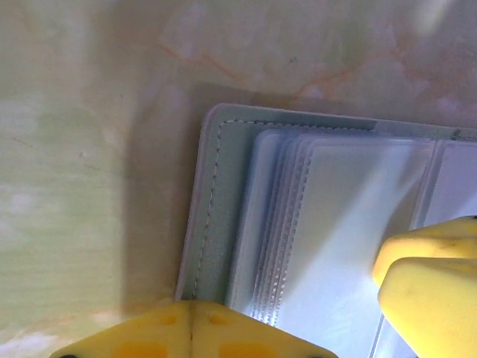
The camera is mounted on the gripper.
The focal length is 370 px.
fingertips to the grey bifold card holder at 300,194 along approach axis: 0.009 meters
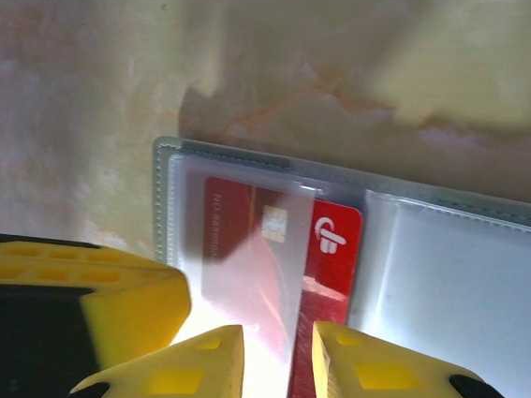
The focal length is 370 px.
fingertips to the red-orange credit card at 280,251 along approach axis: 0.029 meters
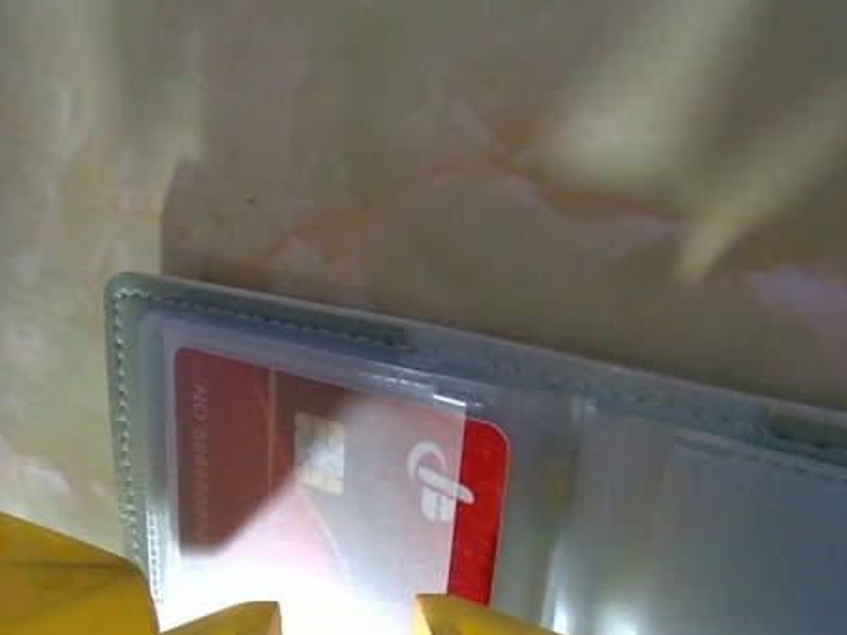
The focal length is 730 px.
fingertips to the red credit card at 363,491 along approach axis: 0.014 meters
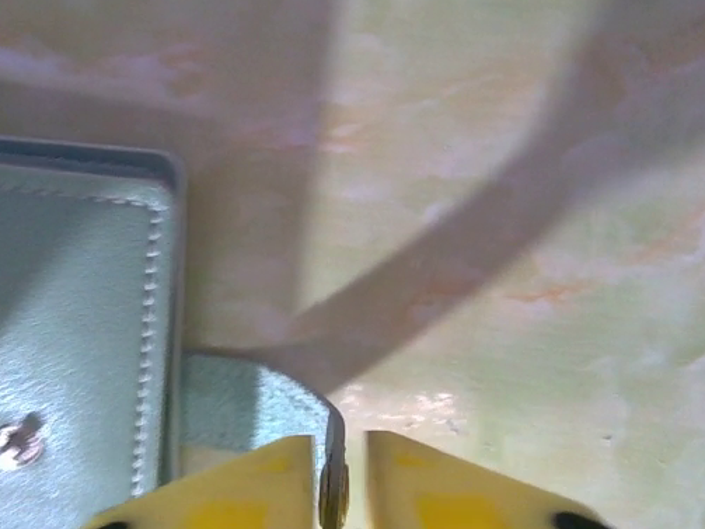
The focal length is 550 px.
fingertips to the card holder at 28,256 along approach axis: 0.014 meters
